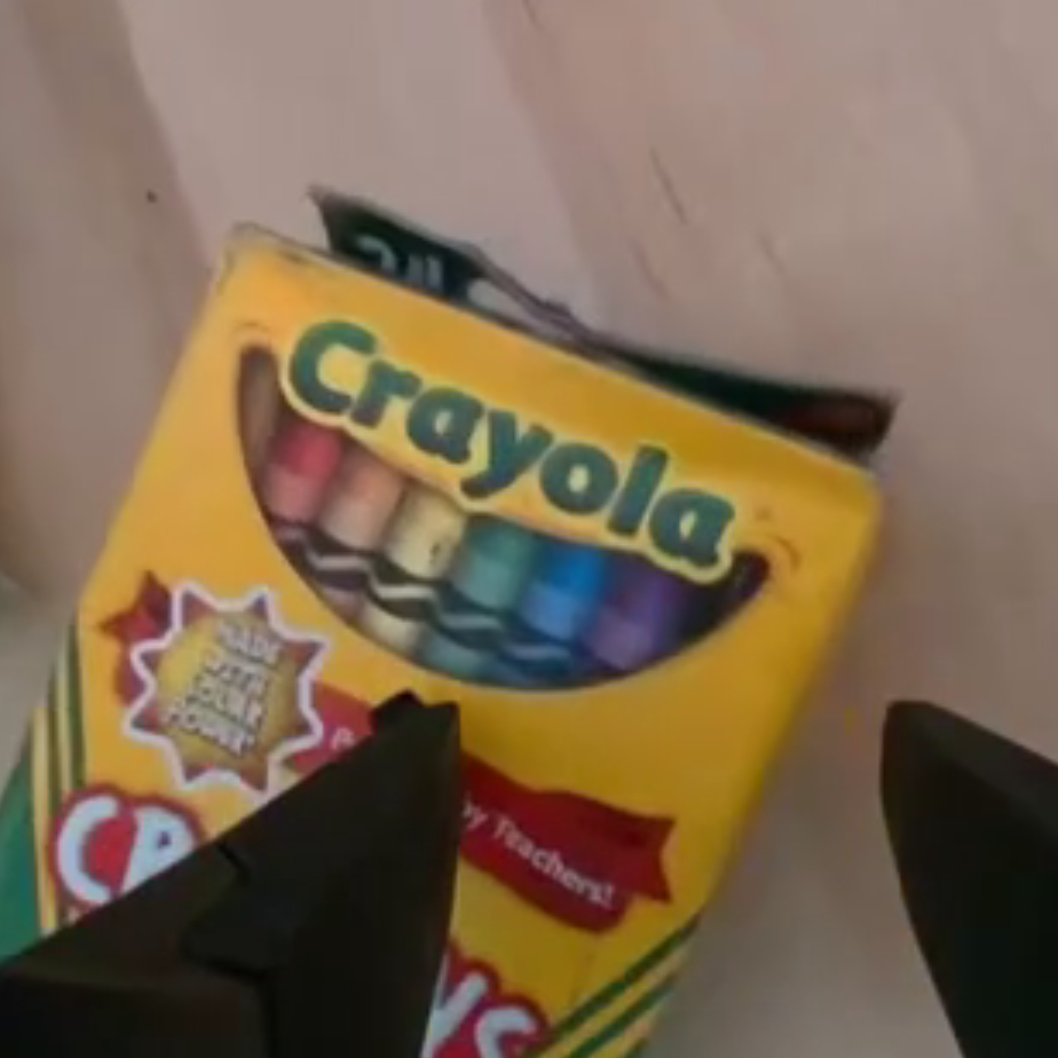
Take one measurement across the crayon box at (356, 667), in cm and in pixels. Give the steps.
Real size: about 6.9 cm
Edges: (100, 561), (743, 829)
Size in pixels = sqrt((743 - 100)^2 + (829 - 561)^2) = 697 px
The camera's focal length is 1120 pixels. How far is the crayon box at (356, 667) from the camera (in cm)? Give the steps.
Depth = focal length * real size / size in pixels = 1120 * 6.9 / 697 = 11.1 cm
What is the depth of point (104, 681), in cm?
11.1
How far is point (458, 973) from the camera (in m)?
0.103
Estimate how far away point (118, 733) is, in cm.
11.0
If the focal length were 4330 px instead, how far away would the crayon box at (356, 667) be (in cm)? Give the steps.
Depth = focal length * real size / size in pixels = 4330 * 6.9 / 697 = 42.9 cm
